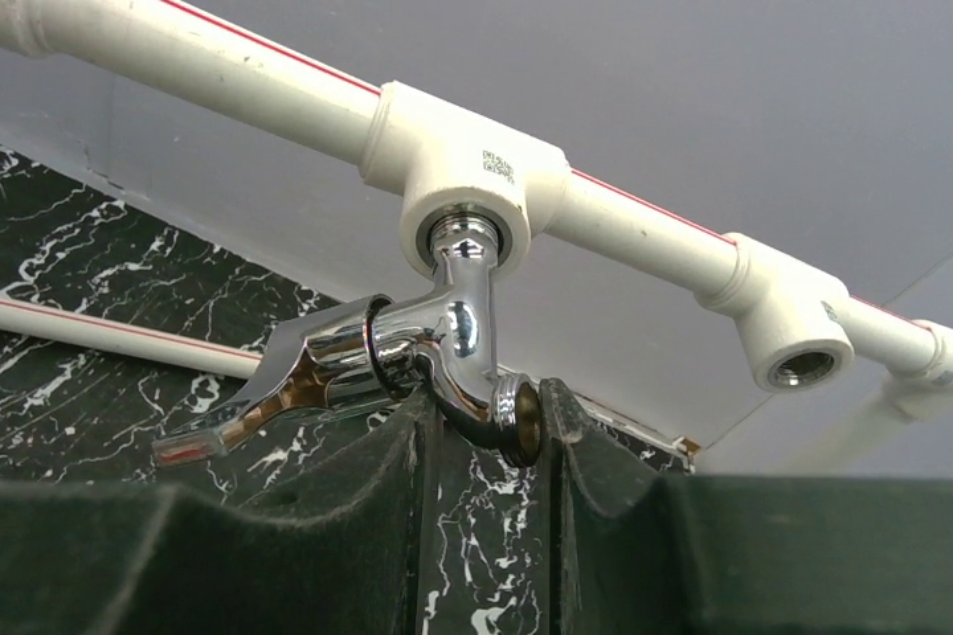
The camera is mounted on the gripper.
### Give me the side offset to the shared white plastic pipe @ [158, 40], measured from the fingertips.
8.4 centimetres to the left

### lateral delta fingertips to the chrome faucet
3.1 centimetres to the left

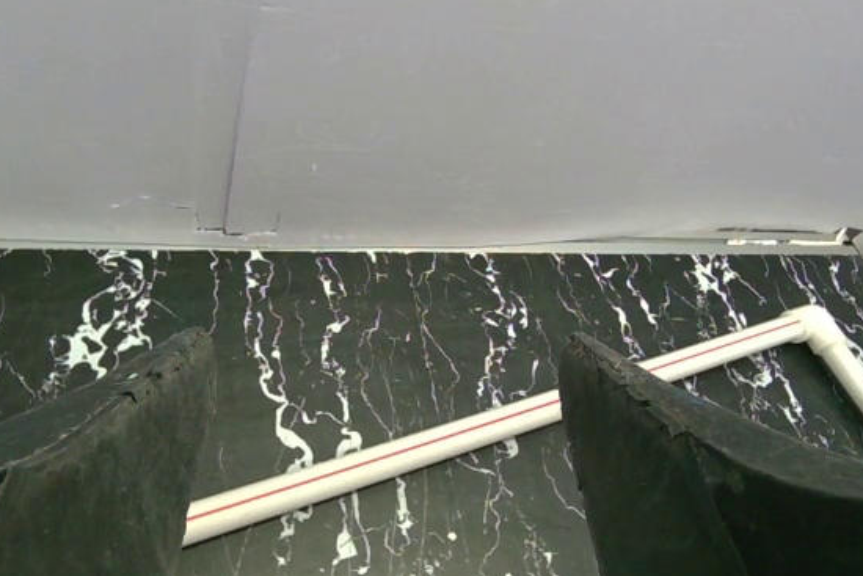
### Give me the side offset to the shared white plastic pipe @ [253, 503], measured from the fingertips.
9.3 centimetres to the left

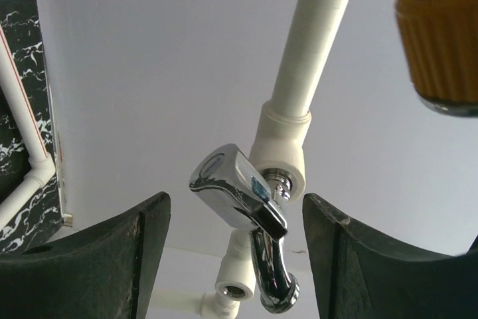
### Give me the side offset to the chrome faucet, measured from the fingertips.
0.6 centimetres to the right

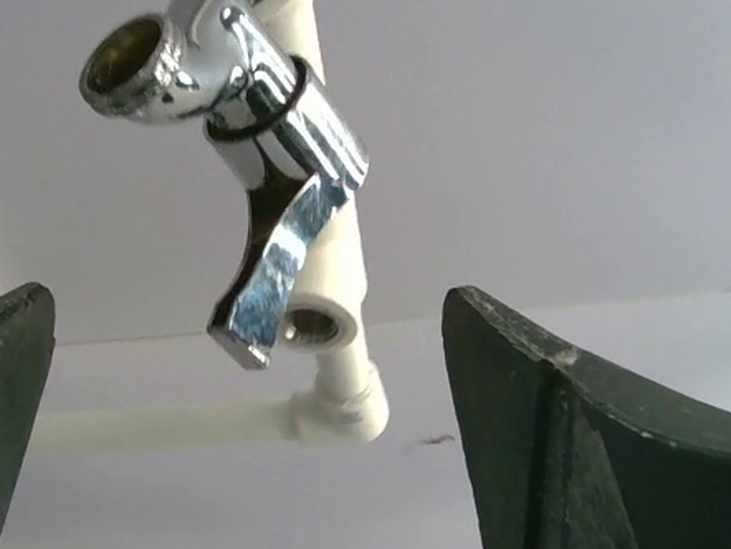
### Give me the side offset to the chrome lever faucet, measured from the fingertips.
0.8 centimetres to the left

